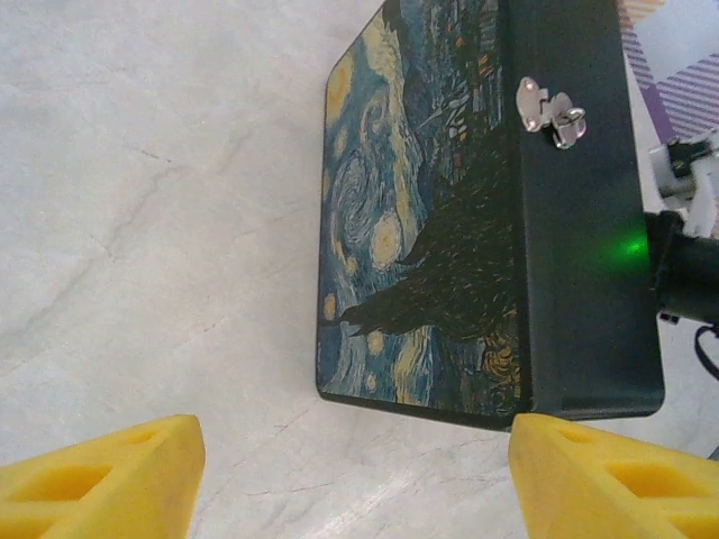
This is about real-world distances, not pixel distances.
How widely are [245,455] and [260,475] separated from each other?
0.052ft

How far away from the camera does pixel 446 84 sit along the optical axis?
20.3 cm

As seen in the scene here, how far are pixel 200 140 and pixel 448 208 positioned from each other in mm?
184

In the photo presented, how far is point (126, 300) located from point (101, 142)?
98 millimetres

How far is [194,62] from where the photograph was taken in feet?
0.985

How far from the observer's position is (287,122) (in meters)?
0.323

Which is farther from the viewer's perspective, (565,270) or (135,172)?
(135,172)

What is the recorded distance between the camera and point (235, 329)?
0.281 m

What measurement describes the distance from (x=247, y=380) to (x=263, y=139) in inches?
6.53

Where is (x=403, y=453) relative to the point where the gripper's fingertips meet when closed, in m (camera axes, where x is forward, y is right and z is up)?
(0.225, 0.036, -0.097)

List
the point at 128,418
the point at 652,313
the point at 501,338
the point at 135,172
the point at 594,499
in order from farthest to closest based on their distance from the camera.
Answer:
the point at 135,172 → the point at 128,418 → the point at 652,313 → the point at 501,338 → the point at 594,499

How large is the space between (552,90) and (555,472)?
158mm

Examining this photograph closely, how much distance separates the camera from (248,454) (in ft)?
0.889

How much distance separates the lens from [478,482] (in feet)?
1.123

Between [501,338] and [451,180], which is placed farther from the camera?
[451,180]

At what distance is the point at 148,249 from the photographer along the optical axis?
0.874ft

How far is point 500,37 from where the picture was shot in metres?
0.176

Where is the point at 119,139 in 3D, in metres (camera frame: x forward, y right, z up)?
(0.270, -0.144, 0.081)

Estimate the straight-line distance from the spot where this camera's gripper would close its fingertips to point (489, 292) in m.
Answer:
0.094

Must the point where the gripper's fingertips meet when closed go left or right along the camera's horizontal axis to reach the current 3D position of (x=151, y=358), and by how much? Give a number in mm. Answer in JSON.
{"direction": "left", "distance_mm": 119}

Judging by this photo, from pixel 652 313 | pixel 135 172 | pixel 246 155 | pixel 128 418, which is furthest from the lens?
pixel 246 155

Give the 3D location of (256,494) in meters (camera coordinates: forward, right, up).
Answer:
(0.269, -0.059, -0.137)

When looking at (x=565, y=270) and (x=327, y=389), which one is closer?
(x=565, y=270)

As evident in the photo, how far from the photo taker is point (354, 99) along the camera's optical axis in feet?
0.949

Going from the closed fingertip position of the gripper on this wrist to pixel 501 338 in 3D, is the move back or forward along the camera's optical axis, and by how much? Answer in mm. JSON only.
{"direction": "forward", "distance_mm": 66}

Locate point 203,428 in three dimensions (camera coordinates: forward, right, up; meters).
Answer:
(0.262, -0.089, -0.094)

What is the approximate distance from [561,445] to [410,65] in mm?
211
